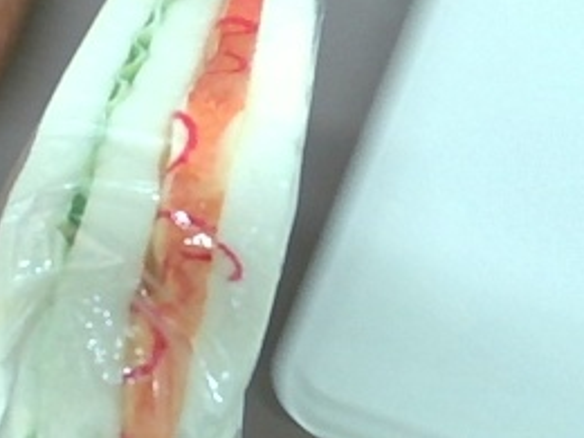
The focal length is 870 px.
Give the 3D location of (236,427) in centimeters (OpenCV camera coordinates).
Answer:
(-0.9, 3.3, 14.1)

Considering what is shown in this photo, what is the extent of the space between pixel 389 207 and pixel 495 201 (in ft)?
0.167

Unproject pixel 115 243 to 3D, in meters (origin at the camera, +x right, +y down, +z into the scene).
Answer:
(-0.029, 0.004, 0.139)

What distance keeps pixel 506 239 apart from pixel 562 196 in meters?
0.033

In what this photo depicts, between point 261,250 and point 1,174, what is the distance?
0.313m

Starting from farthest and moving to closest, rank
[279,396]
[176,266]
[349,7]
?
1. [279,396]
2. [349,7]
3. [176,266]

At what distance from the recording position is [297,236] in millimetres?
442

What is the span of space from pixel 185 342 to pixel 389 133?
12.07 inches

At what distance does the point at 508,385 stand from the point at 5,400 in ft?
1.216

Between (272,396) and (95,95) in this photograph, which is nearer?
(95,95)

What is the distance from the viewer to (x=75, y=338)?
5.18 inches

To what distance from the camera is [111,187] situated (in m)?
0.144

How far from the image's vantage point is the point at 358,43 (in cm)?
42.2

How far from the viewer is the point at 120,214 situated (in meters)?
0.142

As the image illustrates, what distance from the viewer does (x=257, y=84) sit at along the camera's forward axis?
0.535 ft

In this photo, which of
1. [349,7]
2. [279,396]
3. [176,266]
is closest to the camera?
[176,266]

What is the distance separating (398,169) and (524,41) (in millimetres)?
83

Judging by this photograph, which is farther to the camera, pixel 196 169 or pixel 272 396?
pixel 272 396

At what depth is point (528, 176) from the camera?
0.439m

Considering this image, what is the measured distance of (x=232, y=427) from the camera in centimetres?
13.9

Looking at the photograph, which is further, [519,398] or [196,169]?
[519,398]

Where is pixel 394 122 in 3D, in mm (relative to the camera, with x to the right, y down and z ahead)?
(48, -47, 430)

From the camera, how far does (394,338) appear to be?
0.454 meters
